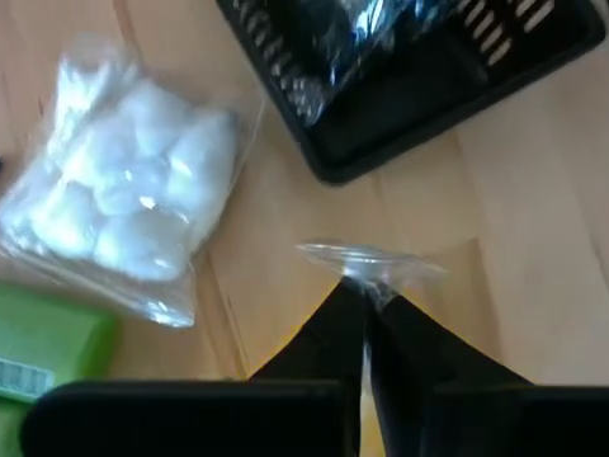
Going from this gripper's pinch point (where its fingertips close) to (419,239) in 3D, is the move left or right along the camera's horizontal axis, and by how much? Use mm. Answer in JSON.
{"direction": "right", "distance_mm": 36}

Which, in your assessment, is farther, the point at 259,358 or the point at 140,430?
the point at 259,358

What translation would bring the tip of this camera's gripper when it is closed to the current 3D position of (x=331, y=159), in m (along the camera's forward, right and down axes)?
(0.024, -0.006, -0.042)

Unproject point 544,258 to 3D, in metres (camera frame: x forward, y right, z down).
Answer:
(0.182, 0.110, 0.014)

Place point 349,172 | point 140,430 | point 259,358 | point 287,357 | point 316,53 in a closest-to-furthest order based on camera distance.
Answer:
point 140,430, point 287,357, point 349,172, point 316,53, point 259,358

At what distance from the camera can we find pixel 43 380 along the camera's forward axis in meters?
0.148

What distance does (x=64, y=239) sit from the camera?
0.510 feet

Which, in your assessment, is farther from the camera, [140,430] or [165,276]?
[165,276]

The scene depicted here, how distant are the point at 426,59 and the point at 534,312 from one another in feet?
0.399

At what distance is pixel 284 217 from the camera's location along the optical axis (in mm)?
180

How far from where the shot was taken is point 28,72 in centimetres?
18.3

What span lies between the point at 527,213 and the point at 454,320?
0.060 meters

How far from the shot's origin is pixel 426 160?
0.185 metres

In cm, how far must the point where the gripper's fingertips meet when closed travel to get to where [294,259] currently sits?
7.3

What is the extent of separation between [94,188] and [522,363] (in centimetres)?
19.0

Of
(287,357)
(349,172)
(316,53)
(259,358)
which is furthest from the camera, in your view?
(259,358)

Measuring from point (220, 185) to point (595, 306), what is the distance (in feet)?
0.577

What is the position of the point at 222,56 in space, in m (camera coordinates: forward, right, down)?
(0.185, -0.036, -0.077)

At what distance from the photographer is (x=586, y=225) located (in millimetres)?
184

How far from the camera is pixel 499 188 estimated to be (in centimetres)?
18.4

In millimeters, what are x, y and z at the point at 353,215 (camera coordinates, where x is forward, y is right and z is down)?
(181, 22, -6)

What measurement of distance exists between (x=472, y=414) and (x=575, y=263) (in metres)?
0.175

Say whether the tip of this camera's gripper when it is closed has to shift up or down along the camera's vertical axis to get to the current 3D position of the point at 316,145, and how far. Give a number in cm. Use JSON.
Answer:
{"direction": "up", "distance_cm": 4.7}

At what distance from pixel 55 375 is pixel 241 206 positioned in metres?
0.093

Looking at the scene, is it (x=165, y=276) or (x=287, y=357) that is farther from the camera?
(x=165, y=276)

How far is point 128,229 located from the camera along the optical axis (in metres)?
0.156

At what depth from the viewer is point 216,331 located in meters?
0.175
